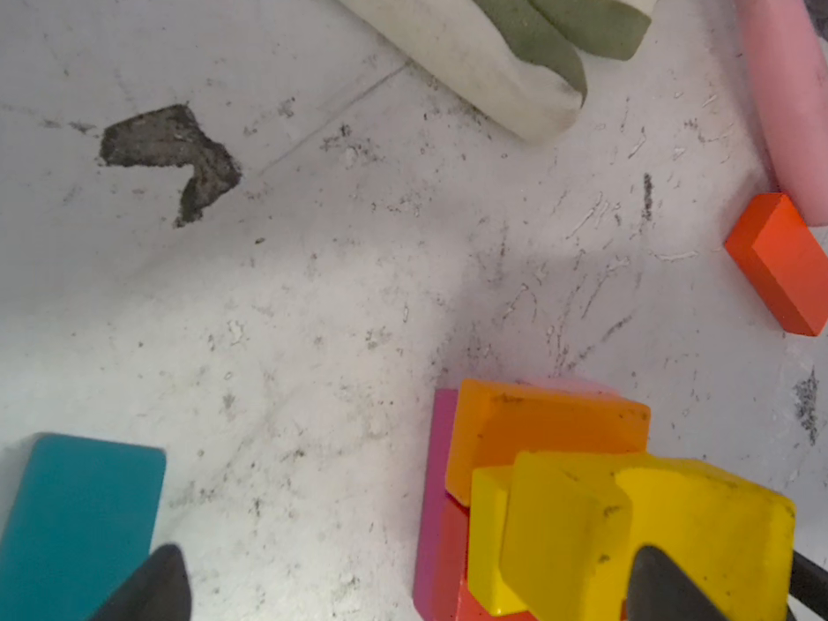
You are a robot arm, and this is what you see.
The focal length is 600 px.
longest extent of the red-orange block @ (779, 257):
5 cm
the yellow arch block @ (592, 506) depth:
12 cm
the red-orange block @ (779, 257) depth from viewpoint:
22 cm
the red-orange block @ (779, 257) width (real):
3 cm
the yellow arch block @ (592, 506) ↔ the red-orange block @ (779, 257) distance:
15 cm
